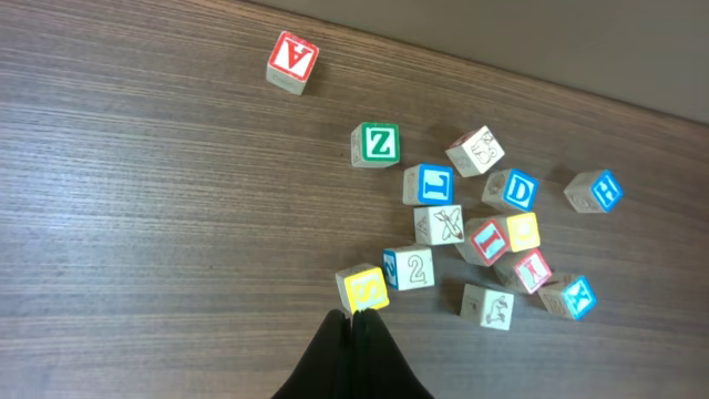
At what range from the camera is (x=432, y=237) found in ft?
0.923

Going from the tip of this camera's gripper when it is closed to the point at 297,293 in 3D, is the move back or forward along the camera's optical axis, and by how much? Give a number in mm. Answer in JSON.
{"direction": "forward", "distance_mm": 186}

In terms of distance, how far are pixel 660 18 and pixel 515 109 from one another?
0.119 meters

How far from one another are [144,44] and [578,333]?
1.498ft

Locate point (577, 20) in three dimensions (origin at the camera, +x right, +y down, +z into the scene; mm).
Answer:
(168, -136, 268)

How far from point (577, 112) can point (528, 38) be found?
118 millimetres

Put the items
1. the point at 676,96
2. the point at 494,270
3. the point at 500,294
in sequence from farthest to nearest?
the point at 676,96, the point at 494,270, the point at 500,294

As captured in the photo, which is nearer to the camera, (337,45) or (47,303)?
(47,303)

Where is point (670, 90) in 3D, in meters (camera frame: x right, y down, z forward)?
(0.313, -0.109, 0.352)

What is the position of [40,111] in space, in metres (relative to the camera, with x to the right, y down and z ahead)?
(-0.216, -0.061, 0.244)

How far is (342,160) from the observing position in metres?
0.298

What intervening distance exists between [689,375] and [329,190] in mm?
436

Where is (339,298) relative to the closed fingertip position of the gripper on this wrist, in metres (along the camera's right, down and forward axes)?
(-0.011, 0.045, 0.194)

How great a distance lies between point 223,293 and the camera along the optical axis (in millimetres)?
267

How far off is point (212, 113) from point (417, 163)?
172mm

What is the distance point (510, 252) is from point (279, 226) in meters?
0.202

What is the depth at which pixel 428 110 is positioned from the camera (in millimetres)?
321

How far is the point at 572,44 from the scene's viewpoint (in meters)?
0.298

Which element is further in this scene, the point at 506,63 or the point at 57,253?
the point at 506,63

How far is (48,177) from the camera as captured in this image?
24.3cm

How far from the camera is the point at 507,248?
300 mm

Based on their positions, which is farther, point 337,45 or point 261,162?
point 337,45

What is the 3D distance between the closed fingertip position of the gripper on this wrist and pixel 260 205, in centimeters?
19.9

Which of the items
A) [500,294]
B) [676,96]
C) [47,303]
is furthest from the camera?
[676,96]

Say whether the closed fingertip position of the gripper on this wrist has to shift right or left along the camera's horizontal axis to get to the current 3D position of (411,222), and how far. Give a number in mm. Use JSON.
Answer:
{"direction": "right", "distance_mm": 50}

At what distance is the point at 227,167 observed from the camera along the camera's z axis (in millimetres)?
274

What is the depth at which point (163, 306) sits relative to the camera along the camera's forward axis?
25.6 centimetres
